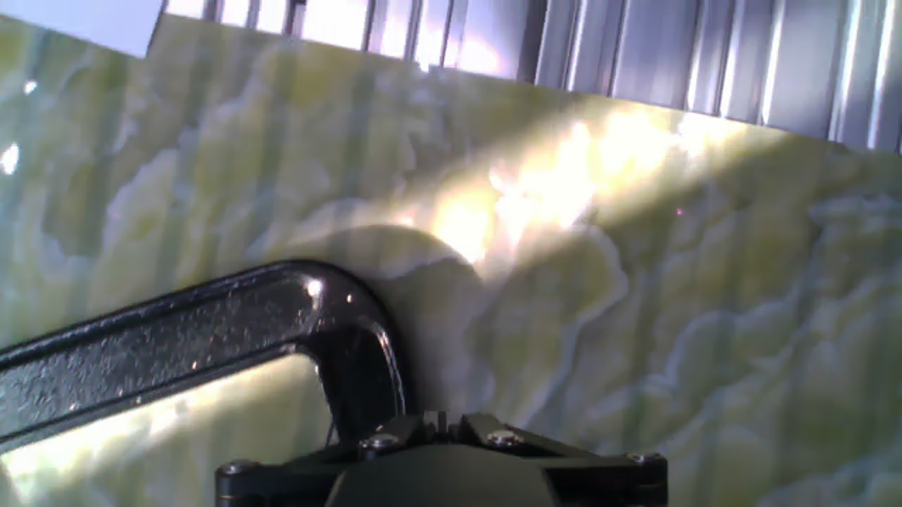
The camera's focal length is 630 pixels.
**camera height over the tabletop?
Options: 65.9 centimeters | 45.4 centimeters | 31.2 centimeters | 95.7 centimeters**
31.2 centimeters

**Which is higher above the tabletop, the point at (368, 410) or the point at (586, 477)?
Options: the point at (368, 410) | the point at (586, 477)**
the point at (586, 477)

